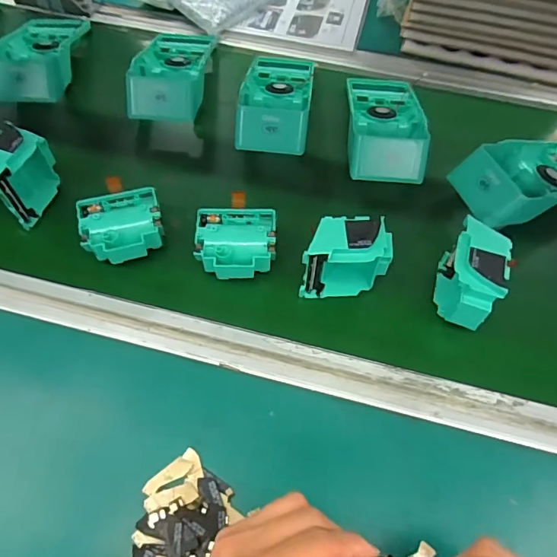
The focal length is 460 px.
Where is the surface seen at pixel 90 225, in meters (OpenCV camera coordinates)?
(-0.174, -0.049, 0.431)

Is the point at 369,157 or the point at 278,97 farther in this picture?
the point at 278,97

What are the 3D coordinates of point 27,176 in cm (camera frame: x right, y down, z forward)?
(-25.6, -10.5, 47.5)

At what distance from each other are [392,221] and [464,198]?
0.076m

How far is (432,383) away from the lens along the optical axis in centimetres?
39.4

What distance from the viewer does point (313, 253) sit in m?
0.380

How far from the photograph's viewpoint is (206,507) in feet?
1.114

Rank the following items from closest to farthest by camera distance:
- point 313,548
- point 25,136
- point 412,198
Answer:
1. point 313,548
2. point 25,136
3. point 412,198

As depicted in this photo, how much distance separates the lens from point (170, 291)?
46.9cm

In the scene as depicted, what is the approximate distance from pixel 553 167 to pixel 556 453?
0.313 meters

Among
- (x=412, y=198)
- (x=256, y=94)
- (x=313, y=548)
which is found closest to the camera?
(x=313, y=548)

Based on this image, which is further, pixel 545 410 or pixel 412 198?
pixel 412 198

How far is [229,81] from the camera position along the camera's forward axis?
60.1cm

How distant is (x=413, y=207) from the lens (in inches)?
19.67

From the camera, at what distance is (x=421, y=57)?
623 millimetres

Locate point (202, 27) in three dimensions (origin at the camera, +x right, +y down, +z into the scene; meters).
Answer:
(-0.105, -0.345, 0.638)

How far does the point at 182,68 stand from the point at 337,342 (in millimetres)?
394

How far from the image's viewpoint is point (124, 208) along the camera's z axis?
44.9cm

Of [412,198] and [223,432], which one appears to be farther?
[412,198]

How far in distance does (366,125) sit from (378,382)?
0.305 m

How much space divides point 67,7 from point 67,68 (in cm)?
17.0

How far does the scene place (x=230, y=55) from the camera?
62.5 centimetres

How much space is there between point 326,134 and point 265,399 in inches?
13.11
